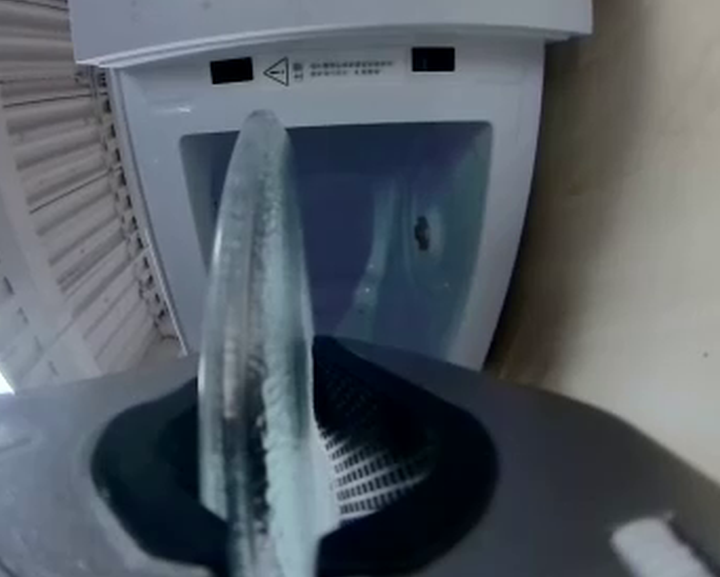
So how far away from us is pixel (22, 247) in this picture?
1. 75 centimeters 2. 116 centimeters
2

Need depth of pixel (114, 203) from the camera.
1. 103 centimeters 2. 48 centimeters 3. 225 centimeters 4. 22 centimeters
3

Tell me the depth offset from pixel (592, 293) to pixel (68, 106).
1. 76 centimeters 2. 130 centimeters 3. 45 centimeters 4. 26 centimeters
2

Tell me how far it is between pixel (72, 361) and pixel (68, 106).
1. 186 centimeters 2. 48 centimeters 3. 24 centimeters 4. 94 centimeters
1

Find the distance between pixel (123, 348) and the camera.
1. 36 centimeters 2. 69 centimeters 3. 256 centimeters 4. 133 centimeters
3

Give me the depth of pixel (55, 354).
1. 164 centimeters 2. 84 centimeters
1

